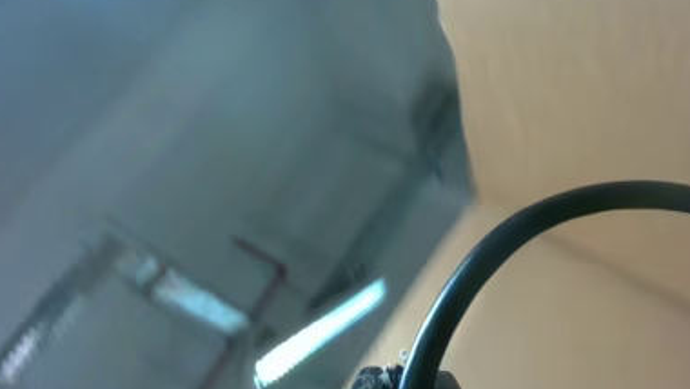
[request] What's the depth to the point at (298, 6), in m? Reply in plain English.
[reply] In this image, the depth of the point at (298, 6) is roughly 2.855 m.
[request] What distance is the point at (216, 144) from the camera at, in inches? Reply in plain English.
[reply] Seen from the camera, the point at (216, 144) lies at a depth of 115.8 in.
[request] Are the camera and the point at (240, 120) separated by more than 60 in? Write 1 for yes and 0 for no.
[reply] 1
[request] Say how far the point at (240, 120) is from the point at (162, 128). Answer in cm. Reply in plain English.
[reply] The direct distance between the point at (240, 120) and the point at (162, 128) works out to 39.3 cm.
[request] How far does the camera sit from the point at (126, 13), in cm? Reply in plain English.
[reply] Relative to the camera, the point at (126, 13) sits at a depth of 235.7 cm.
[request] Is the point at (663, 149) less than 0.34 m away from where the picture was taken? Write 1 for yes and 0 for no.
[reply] 0
